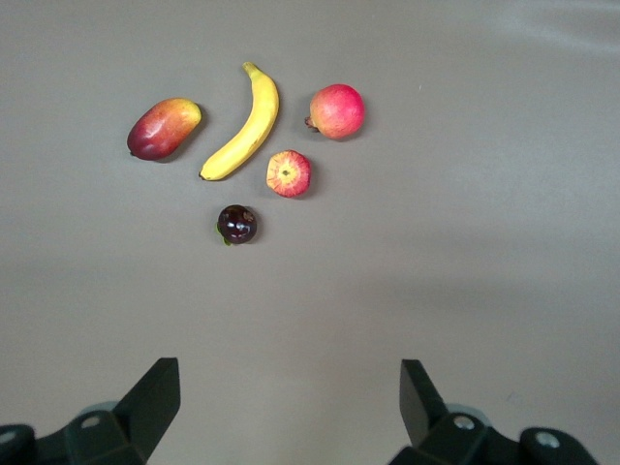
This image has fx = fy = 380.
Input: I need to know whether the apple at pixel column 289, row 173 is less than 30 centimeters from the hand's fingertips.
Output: no
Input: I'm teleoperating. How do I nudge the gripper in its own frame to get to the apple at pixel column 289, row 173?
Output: 2.5 centimeters to the left; 11.9 centimeters up; 38.5 centimeters forward
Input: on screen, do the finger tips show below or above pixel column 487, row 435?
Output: above
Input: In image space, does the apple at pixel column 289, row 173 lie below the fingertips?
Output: no
